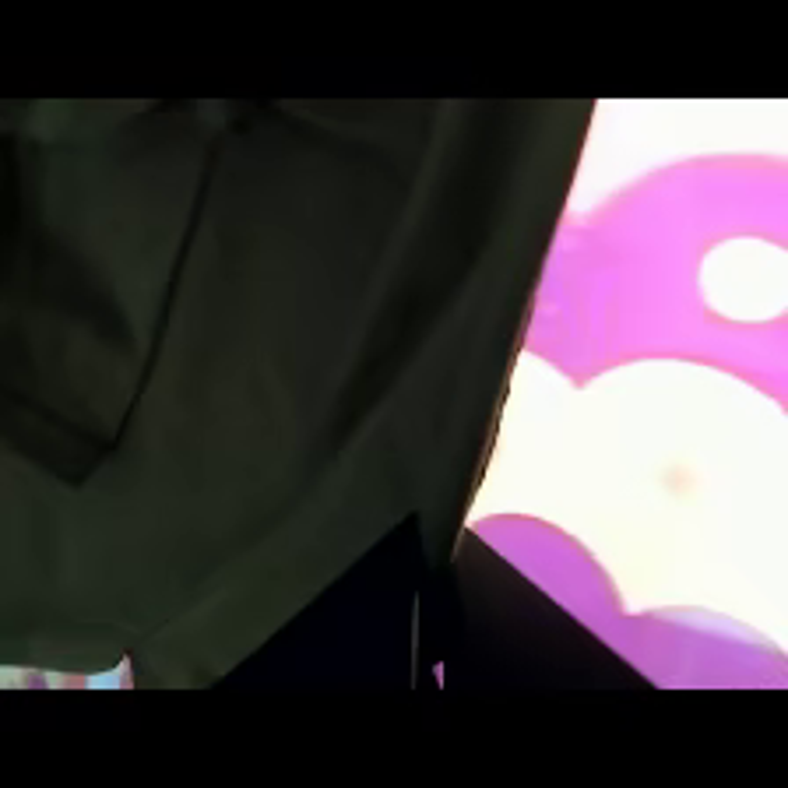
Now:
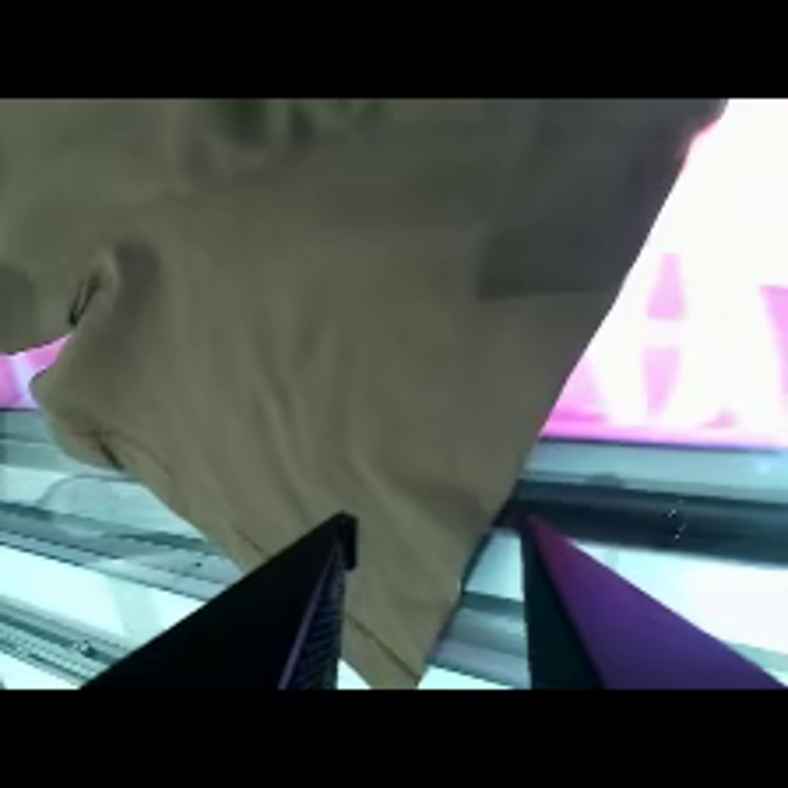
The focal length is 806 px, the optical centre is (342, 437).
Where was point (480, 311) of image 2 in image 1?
out of view
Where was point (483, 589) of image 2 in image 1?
out of view
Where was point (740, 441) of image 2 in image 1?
out of view
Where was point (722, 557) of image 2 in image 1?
out of view
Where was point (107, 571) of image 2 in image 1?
out of view
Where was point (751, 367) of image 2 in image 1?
out of view
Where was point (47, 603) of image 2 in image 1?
out of view
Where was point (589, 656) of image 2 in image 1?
on the gripper
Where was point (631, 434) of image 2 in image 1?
out of view
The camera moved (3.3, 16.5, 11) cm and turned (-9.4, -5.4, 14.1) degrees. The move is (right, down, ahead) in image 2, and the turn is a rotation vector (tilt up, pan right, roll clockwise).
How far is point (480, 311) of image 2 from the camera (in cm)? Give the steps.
In image 1: out of view, so can't triangulate
Depth ≈ 19.9 cm
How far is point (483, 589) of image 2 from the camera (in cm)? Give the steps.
In image 1: out of view, so can't triangulate
Depth ≈ 25.2 cm
